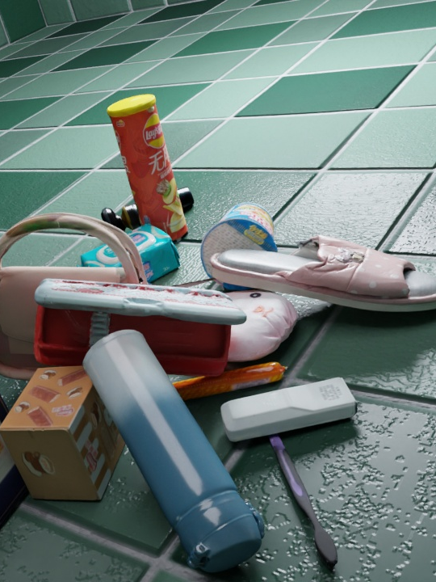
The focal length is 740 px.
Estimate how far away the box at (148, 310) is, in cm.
72.7
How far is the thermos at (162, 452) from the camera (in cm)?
63.2
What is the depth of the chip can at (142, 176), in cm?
109.5
